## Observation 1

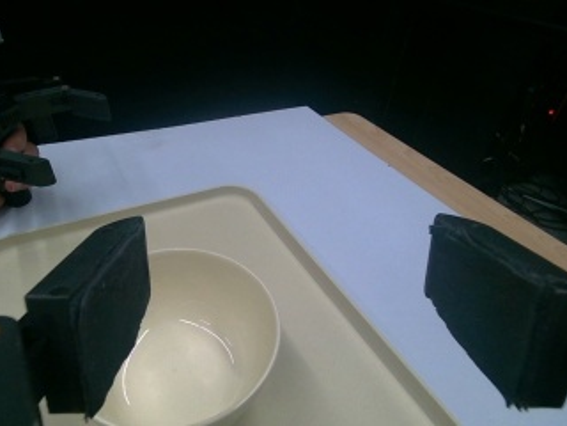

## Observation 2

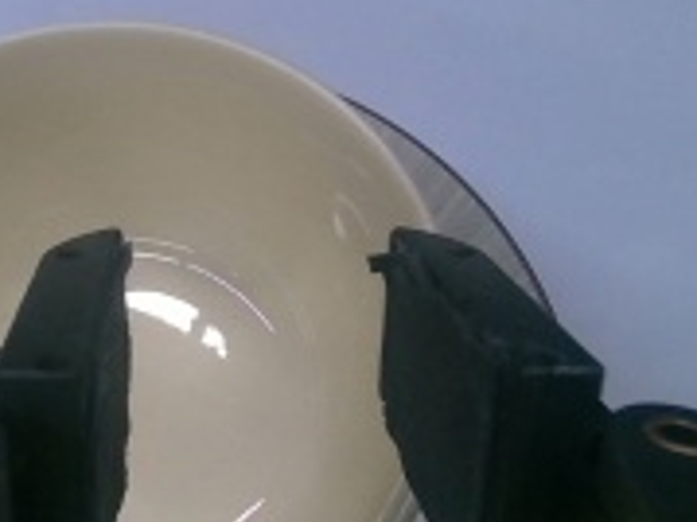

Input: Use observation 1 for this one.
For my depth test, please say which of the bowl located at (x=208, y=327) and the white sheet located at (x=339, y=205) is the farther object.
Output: The white sheet
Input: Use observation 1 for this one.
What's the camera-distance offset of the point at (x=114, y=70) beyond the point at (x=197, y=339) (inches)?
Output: Roughly 17.7 inches
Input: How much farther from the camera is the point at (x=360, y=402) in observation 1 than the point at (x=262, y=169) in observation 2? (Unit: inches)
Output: 3.5 inches
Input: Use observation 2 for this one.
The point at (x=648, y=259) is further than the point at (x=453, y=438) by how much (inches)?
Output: Roughly 5.9 inches
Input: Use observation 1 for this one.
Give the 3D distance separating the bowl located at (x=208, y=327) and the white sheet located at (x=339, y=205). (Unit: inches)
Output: Roughly 8.4 inches
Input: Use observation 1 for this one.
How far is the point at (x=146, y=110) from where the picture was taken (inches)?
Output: Roughly 31.9 inches
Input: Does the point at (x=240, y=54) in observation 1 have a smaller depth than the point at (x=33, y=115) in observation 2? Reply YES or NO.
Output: NO
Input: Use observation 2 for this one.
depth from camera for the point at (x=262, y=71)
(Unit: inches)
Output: Roughly 6.1 inches
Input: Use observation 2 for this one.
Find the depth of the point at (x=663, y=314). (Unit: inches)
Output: Roughly 9.0 inches
